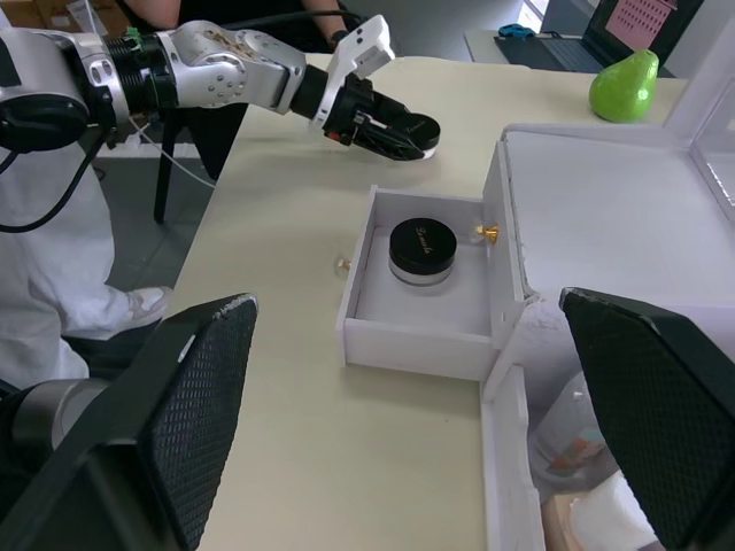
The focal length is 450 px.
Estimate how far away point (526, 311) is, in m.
0.217
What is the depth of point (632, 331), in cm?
7.8
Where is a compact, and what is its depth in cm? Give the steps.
Pixel: (422, 243)
Opposite edges: (423, 218), (423, 285)
Size in pixels = 285 - 218 = 67 px
Actual size ≈ 5.2 cm
Distance = focal length × actual size / size in pixels = 450 × 5.2 / 67 = 34.9 cm
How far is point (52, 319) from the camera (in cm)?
80.6
